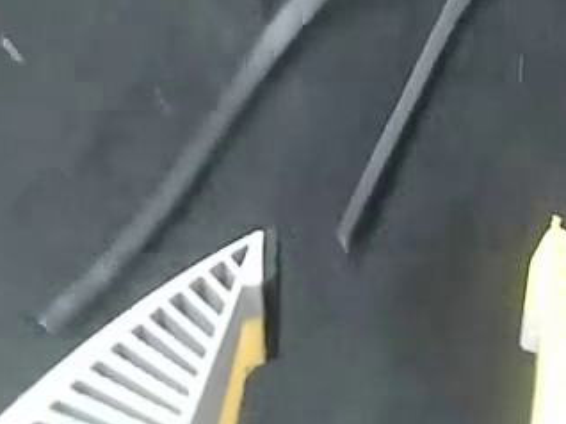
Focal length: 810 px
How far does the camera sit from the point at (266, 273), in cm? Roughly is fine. 12
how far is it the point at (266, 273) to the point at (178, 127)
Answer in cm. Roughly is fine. 7
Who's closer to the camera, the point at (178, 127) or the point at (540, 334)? point at (540, 334)
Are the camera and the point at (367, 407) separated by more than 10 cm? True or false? true
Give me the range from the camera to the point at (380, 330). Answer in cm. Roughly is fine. 18
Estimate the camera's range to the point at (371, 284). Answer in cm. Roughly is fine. 18
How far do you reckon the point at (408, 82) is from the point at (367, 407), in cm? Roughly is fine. 7
